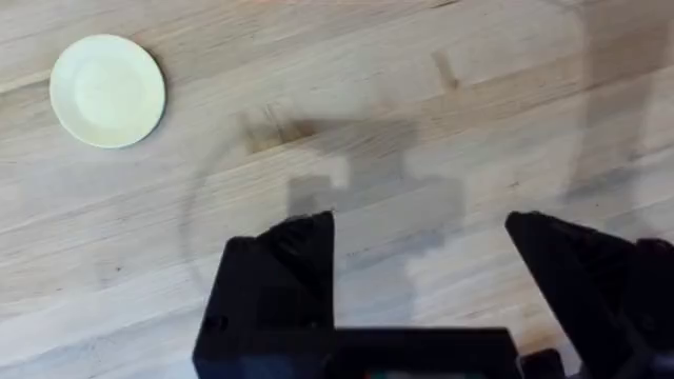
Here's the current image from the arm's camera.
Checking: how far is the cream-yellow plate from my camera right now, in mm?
400 mm
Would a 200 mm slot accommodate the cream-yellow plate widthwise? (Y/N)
Y
